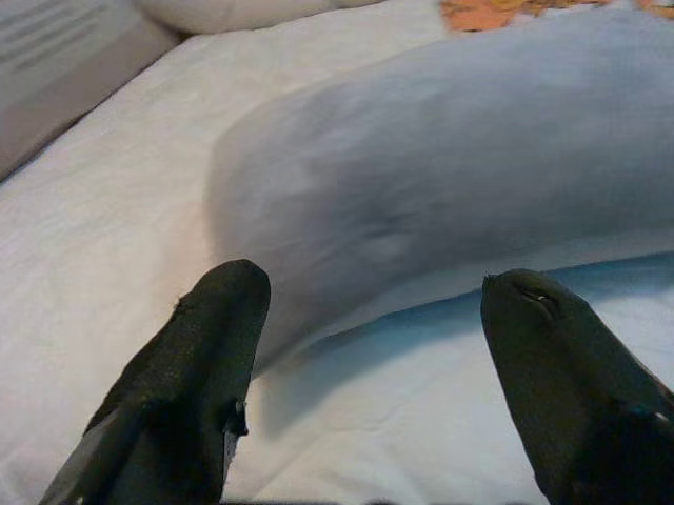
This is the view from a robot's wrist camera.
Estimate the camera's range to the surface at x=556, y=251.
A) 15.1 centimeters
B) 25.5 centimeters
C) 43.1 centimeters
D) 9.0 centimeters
B
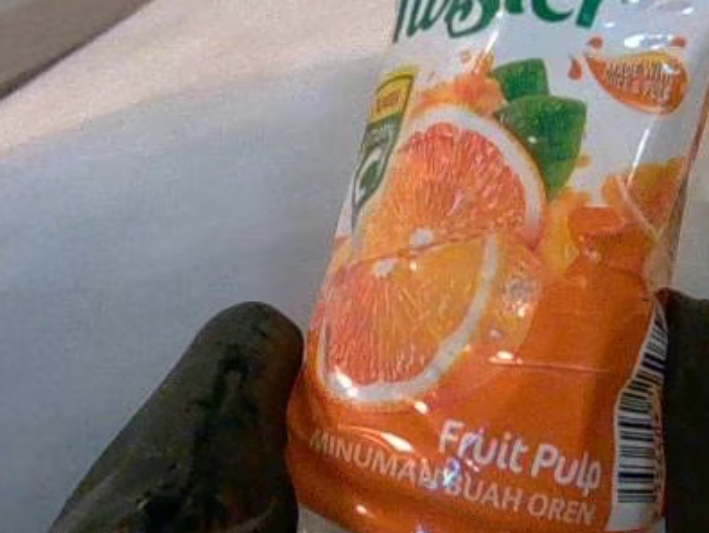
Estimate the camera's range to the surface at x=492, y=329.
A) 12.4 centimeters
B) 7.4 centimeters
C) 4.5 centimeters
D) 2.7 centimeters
B
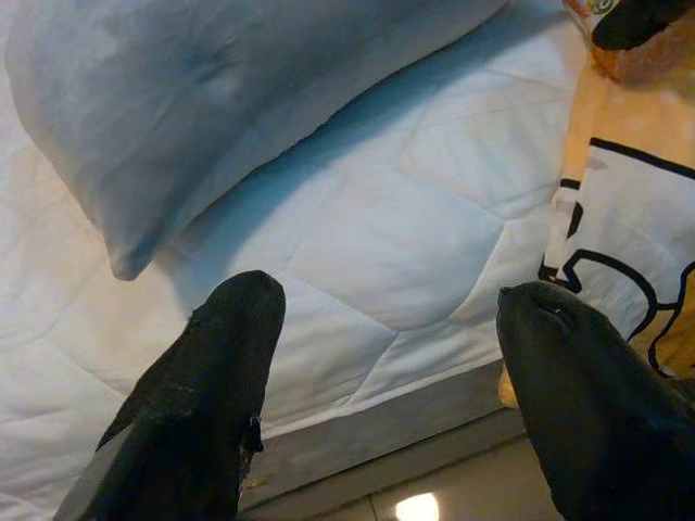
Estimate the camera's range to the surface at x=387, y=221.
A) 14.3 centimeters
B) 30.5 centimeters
B
